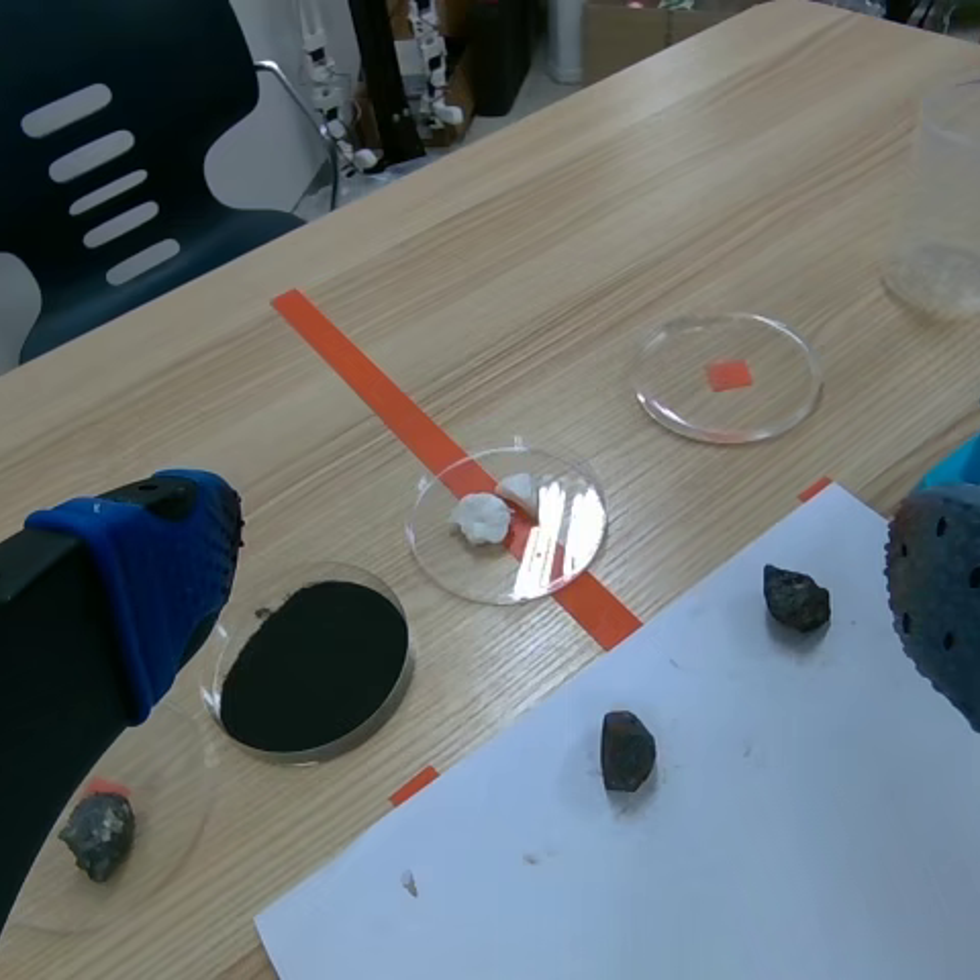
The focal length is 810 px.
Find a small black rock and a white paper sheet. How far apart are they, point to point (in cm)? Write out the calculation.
Small black rock: at (795, 597), depth ~ 29.8 cm
White paper sheet: at (825, 831), depth ~ 26.3 cm
Gap in the image plane ~ 7.4 cm
Depth gap = 29.8 - 26.3 = 3.5 cm
Total distance = sqrt(gap in the image plane**2 + depth gap**2) = sqrt(7.4**2 + 3.5**2) = 8.2 cm
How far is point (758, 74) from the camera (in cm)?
56.9
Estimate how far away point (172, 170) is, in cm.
94.7
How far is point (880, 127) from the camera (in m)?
0.51
